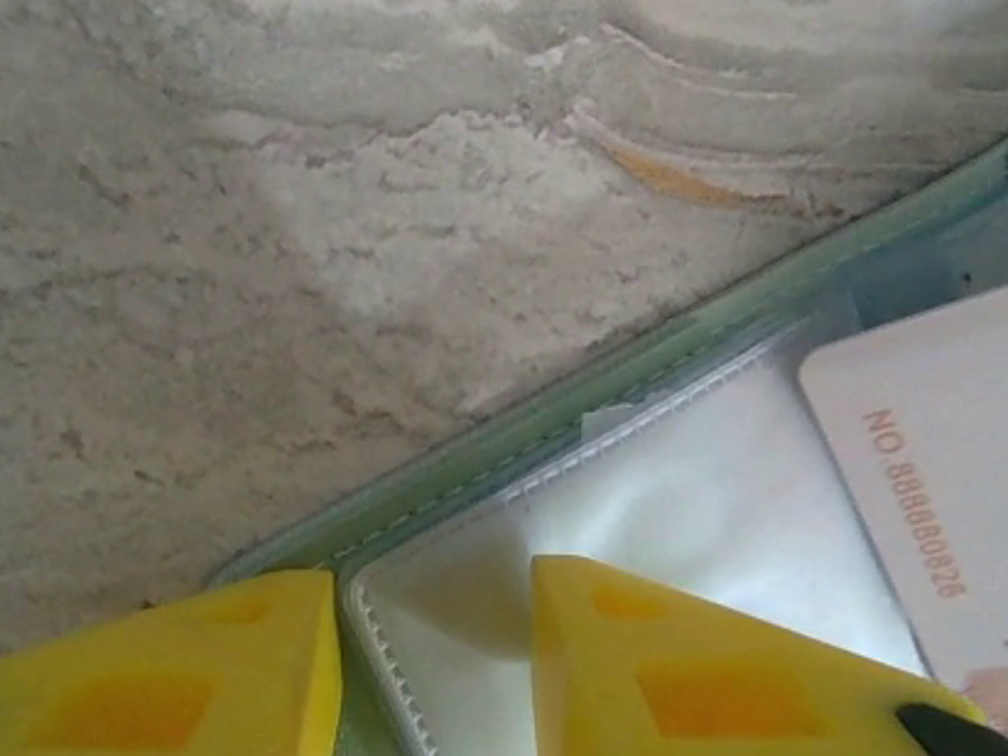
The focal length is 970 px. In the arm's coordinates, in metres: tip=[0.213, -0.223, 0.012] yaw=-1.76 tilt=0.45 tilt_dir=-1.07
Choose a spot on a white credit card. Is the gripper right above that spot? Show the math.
White credit card: pixel (1001, 428)
Spot straight below the gripper: (415, 595)
Offset right in the picture ≈ 0.057 m
Offset up in the picture ≈ 0.015 m
Picture right, in the arm's axes = (cos(yaw), sin(yaw)) = (cos(-1.76), sin(-1.76)) = (-0.188, -0.982)
Picture up, in the arm's axes = (-sin(yaw), cos(yaw)) = (0.982, -0.188)
Move = offset right × picture right + offset up × picture up = 0.057 × (-0.188, -0.982) + 0.015 × (0.982, -0.188) = (0.004, -0.059) m
New position = tip + move = (0.213, -0.223) + (0.004, -0.059) = (0.217, -0.282) m
Length of the move = √(0.004² + (-0.059)²) = 0.059 m
Lined up (within 0.02 m)? 0.059 ≥ 0.02, so no
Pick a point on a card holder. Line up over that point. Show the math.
Card holder: pixel (675, 465)
Spot straight below the gripper: (415, 595)
Offset right in the picture ≈ 0.028 m
Offset up in the picture ≈ 0.009 m
Picture right, in the arm's axes = (cos(yaw), sin(yaw)) = (cos(-1.76), sin(-1.76)) = (-0.188, -0.982)
Picture up, in the arm's axes = (-sin(yaw), cos(yaw)) = (0.982, -0.188)
Move = offset right × picture right + offset up × picture up = 0.028 × (-0.188, -0.982) + 0.009 × (0.982, -0.188) = (0.004, -0.029) m
New position = tip + move = (0.213, -0.223) + (0.004, -0.029) = (0.217, -0.252) m
Length of the move = √(0.004² + (-0.029)²) = 0.029 m
Lined up already (within 0.02 m)? 0.029 ≥ 0.02, so no
